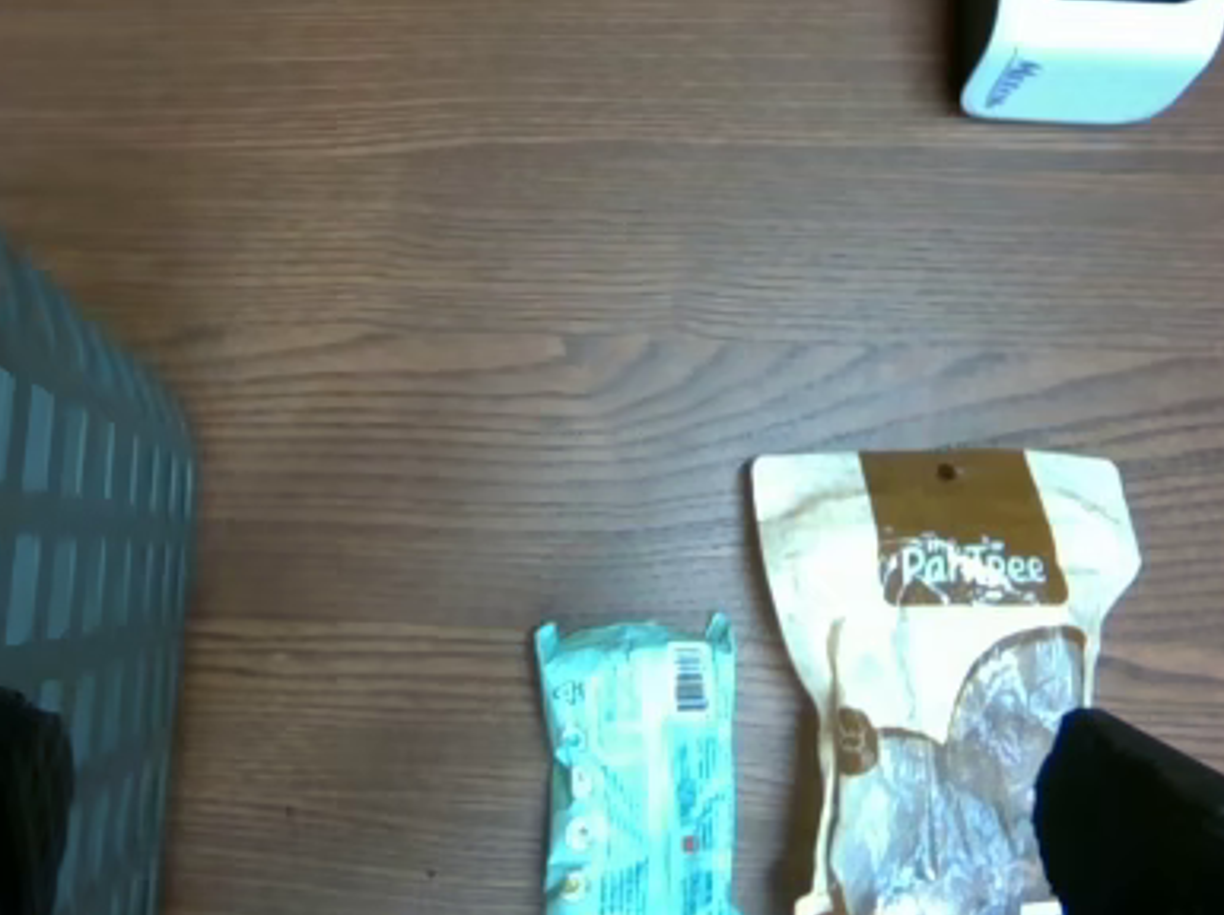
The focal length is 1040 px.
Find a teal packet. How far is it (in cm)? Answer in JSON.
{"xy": [637, 681], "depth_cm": 39.5}
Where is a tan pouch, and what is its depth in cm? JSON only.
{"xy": [955, 557], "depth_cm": 39.0}
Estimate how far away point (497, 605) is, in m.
0.422
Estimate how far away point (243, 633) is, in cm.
42.1
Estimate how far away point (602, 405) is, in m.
0.436
